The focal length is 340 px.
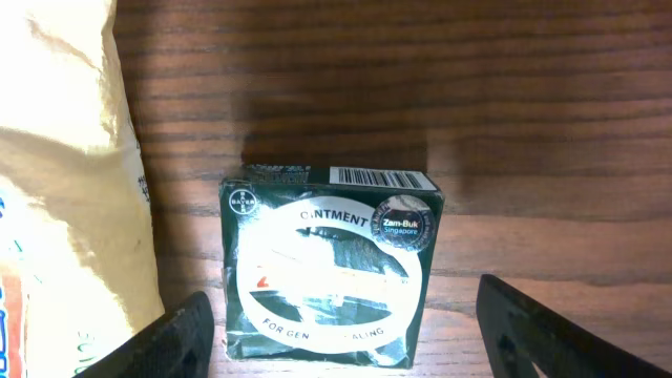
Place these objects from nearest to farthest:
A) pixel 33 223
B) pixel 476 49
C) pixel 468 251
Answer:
pixel 33 223
pixel 476 49
pixel 468 251

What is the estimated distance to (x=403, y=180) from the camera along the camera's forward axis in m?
0.10

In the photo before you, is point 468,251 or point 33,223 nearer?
point 33,223

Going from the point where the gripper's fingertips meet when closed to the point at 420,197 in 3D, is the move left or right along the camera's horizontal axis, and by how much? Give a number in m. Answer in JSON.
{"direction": "right", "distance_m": 0.022}

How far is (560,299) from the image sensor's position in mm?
129

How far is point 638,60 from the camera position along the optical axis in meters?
0.10

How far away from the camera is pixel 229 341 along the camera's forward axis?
0.10 metres

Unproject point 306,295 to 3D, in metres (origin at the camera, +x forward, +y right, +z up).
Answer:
(0.092, -0.007, -0.029)

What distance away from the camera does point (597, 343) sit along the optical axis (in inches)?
2.38

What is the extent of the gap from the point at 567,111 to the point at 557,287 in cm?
6.5

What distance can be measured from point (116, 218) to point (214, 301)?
54 mm

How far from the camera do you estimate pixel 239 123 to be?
112 mm

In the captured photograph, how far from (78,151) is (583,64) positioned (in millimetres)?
146

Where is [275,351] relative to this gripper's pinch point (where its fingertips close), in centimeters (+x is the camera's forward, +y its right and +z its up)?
(0.2, -1.6, -1.2)

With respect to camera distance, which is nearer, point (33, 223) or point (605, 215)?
point (33, 223)

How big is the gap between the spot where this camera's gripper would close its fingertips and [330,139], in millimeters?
54

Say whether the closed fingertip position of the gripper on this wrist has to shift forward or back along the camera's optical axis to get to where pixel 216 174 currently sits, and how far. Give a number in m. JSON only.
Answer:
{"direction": "forward", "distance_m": 0.023}

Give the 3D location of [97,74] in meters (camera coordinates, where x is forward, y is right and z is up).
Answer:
(0.084, -0.059, 0.028)

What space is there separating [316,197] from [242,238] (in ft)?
0.07

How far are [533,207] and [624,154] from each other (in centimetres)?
3.2

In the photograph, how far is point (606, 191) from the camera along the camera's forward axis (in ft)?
0.38

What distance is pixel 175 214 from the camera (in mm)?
123

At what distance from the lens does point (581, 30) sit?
3.98 inches

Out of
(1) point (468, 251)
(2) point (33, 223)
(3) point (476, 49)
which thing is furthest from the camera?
(1) point (468, 251)

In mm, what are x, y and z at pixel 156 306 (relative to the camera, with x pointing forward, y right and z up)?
(114, -59, -40)

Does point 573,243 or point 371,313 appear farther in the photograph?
point 573,243

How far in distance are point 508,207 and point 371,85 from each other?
0.06m
